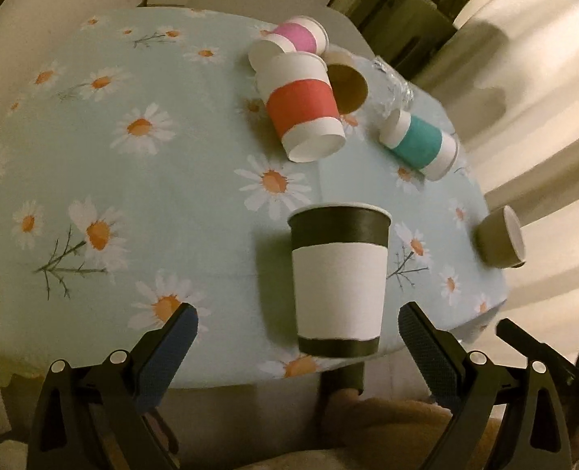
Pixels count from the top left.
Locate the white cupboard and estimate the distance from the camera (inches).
not in this picture
Which one is more distant from the lens: the brown cup at <349, 83> or pixel <310, 64>?
brown cup at <349, 83>
Point to a pink-banded cup.
<294, 39>
Give a pixel on the teal-banded cup, and its distance along the optical axis in inches.
<419, 144>, 10.3 inches
What's the spatial distance between pixel <157, 101> and pixel <178, 223>, in inches? Digits only.
5.2
How far does pixel <428, 42> lie from the point of view of this shot, in inches? Digits only.
28.7
Give a pixel on a black-and-white cup, and its distance along the optical axis in inches.
<340, 281>, 5.5 inches
